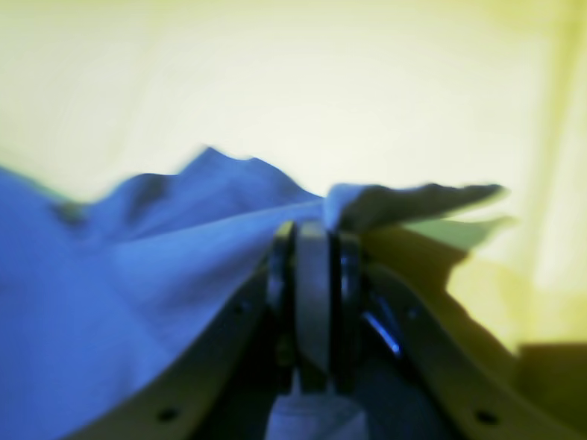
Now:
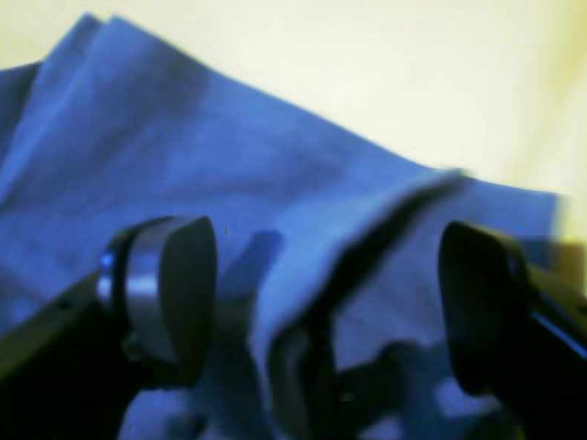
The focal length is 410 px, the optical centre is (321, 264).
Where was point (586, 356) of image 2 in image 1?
on the gripper
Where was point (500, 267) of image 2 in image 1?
on the gripper
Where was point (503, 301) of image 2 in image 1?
on the gripper
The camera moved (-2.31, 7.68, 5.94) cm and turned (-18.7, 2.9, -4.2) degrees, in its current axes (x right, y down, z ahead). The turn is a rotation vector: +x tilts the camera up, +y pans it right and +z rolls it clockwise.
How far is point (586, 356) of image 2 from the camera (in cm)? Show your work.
Same point in image 1: it moves with the camera, so can't triangulate
Estimated depth ≈ 6.3 cm
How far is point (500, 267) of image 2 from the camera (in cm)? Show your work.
Same point in image 1: it moves with the camera, so can't triangulate
Estimated depth ≈ 7.9 cm
